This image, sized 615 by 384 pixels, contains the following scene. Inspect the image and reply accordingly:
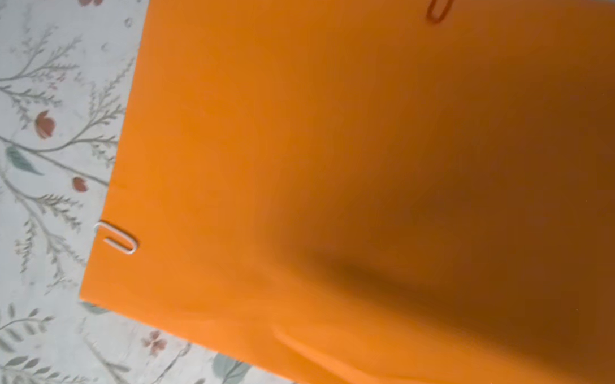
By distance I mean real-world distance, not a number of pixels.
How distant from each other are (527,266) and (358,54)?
9.1 centimetres

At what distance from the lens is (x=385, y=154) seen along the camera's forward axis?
141 millimetres

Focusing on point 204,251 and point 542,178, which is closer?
point 542,178

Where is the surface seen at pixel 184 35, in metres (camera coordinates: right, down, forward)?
(-0.050, -0.058, 0.159)

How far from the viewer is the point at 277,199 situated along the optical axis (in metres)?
0.148

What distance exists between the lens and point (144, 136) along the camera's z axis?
159 millimetres

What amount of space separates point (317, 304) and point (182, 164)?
0.249ft

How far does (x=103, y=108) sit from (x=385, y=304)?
13.9 centimetres

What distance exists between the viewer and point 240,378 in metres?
0.147

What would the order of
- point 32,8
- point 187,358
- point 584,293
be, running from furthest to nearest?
1. point 32,8
2. point 187,358
3. point 584,293

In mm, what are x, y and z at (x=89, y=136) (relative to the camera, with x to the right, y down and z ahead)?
(-95, -22, 165)

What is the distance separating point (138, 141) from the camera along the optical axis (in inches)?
6.29

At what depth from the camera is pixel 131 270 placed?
0.157 metres

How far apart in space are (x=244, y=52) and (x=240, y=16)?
0.013 m

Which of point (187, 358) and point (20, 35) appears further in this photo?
point (20, 35)

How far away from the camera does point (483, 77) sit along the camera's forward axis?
0.450 feet

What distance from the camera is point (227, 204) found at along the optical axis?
15.1 centimetres

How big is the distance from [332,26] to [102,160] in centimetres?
10.8

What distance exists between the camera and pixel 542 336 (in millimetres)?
128

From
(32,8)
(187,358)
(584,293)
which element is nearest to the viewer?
(584,293)

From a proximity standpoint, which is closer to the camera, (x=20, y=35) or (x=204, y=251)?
(x=204, y=251)

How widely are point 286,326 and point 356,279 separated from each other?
0.033m

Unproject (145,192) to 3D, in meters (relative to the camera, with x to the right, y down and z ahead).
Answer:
(-0.068, 0.001, 0.158)
